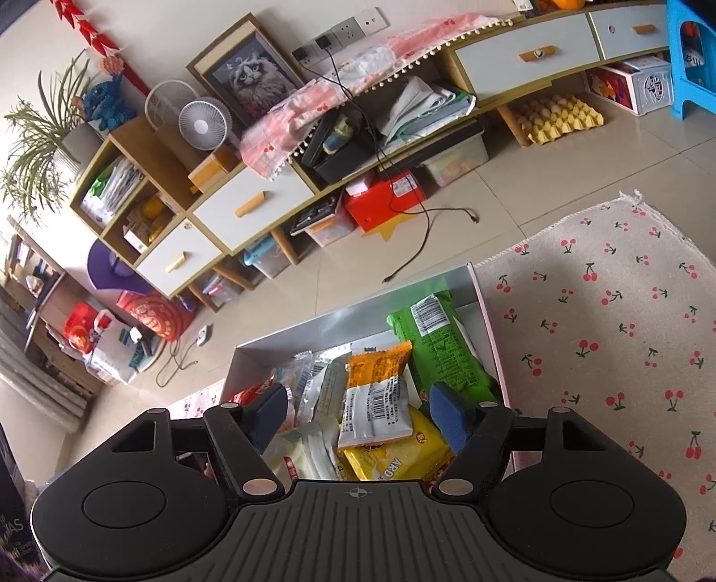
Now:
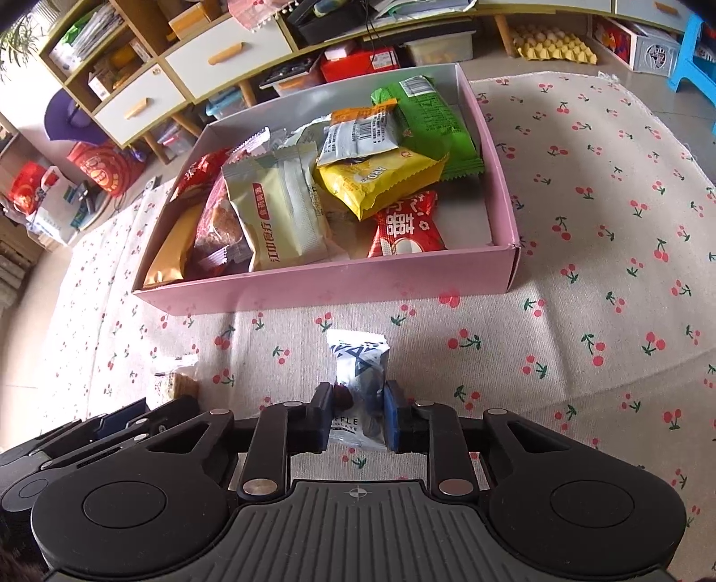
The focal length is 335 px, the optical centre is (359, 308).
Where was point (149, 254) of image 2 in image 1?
hidden
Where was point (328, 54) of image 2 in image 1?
[349, 189]
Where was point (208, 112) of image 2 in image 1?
[247, 262]
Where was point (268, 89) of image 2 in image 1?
[300, 235]
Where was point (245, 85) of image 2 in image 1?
[277, 232]
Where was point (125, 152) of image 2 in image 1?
[173, 301]
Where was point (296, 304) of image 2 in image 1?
hidden
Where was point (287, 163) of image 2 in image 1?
[312, 440]
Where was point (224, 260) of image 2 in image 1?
hidden
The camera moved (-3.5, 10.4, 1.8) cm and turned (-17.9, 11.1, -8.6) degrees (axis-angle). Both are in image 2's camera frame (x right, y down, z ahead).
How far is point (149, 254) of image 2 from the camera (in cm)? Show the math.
Match in image 1: hidden, so can't triangulate
Depth ≈ 22.0 cm
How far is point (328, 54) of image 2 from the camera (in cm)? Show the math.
Match in image 1: (349, 189)
Lens distortion: too large to triangulate
Depth ≈ 78.7 cm
